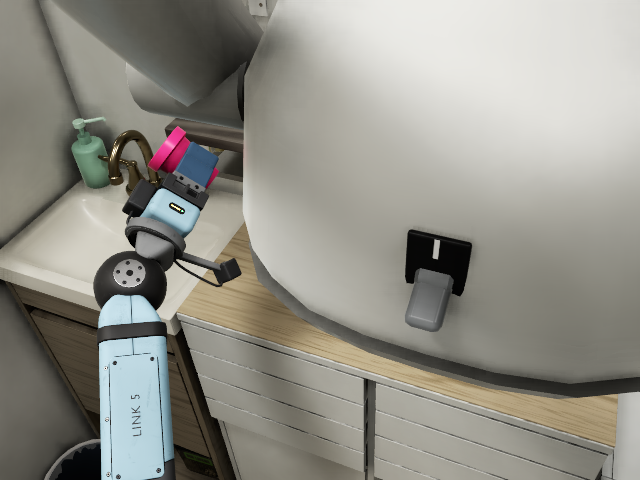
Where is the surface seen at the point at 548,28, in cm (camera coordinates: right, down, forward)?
(4.5, -4.2, 11.6)

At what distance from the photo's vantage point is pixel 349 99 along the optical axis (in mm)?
136

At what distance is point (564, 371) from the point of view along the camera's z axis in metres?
0.157

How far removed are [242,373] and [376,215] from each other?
981mm

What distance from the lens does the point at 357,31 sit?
0.432 ft

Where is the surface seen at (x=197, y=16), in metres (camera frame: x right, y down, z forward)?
(-0.034, -0.062, 0.162)

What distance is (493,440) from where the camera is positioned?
90.7cm

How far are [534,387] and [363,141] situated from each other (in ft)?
0.278

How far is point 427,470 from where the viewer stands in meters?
1.046

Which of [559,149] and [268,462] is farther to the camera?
[268,462]

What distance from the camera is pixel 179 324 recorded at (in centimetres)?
105.9

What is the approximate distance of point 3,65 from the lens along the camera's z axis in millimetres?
1110

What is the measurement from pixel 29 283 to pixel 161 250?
64.9cm

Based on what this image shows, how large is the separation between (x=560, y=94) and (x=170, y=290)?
42.35 inches

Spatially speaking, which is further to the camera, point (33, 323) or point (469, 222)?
point (33, 323)

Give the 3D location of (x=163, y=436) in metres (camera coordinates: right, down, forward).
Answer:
(-0.148, 0.185, 0.554)

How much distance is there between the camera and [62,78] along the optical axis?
1249 mm

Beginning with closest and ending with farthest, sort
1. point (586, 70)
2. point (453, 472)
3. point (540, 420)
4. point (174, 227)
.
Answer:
point (586, 70) → point (174, 227) → point (540, 420) → point (453, 472)

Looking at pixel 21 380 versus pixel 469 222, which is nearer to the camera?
pixel 469 222

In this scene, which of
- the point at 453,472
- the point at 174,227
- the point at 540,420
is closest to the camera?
the point at 174,227

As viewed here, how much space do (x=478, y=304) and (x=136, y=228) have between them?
1.841 ft

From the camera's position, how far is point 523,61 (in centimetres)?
11.9

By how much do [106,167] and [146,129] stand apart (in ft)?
0.443
